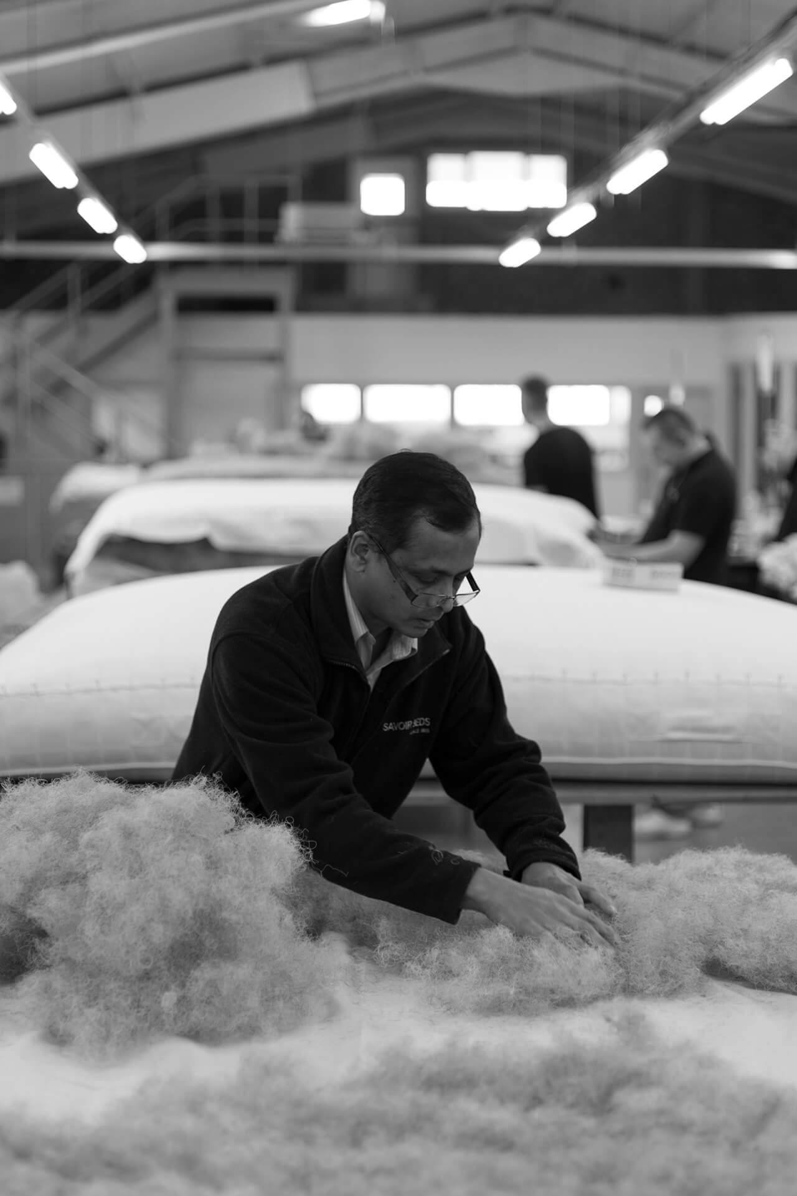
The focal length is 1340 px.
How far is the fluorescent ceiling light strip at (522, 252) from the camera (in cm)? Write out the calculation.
Opposite edges: (500, 265), (537, 241)
Real size: about 33.2 cm
Size in pixels = sqrt((537 - 500)^2 + (265 - 241)^2) = 44 px
Distance from the camera = focal length * real size / size in pixels = 1340 * 33.2 / 44 = 1011.1 cm
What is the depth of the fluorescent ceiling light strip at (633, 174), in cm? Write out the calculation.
Opposite edges: (607, 192), (665, 152)
Real size: about 36.9 cm
Size in pixels = sqrt((665 - 607)^2 + (192 - 152)^2) = 70 px
Distance from the camera = focal length * real size / size in pixels = 1340 * 36.9 / 70 = 706.4 cm
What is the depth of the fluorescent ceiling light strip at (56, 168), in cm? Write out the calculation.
Opposite edges: (34, 144), (74, 188)
Real size: about 29.2 cm
Size in pixels = sqrt((74 - 34)^2 + (188 - 144)^2) = 59 px
Distance from the camera = focal length * real size / size in pixels = 1340 * 29.2 / 59 = 663.2 cm
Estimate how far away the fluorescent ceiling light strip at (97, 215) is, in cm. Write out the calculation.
Opposite edges: (81, 198), (113, 232)
Real size: about 28.1 cm
Size in pixels = sqrt((113 - 81)^2 + (232 - 198)^2) = 47 px
Distance from the camera = focal length * real size / size in pixels = 1340 * 28.1 / 47 = 801.1 cm
